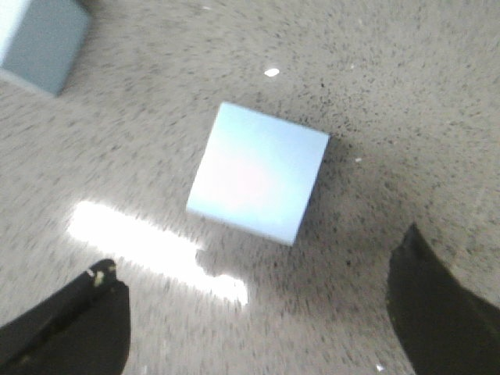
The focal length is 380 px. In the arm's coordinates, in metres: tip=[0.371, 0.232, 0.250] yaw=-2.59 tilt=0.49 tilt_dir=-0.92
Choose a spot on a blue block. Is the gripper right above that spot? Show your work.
Blue block: at (255, 176)
Going straight down, the gripper lands at: (267, 253)
Error right in the image ≈ -0.003 m
Error up in the image ≈ 0.043 m
Image right, in the arm's axes = (cos(yaw), sin(yaw)) = (cos(-2.59), sin(-2.59)) = (-0.852, -0.524)
Image up, in the arm's axes = (-sin(yaw), cos(yaw)) = (0.524, -0.852)
Move = error right × image right + error up × image up = -0.003 × (-0.852, -0.524) + 0.043 × (0.524, -0.852) = (0.025, -0.035) m
New position = tip + move = (0.371, 0.232) + (0.025, -0.035) = (0.396, 0.197) m
Distance to move = √(0.025² + (-0.035)²) = 0.043 m
Lined up (within 0.02 m)? 0.043 ≥ 0.02, so no
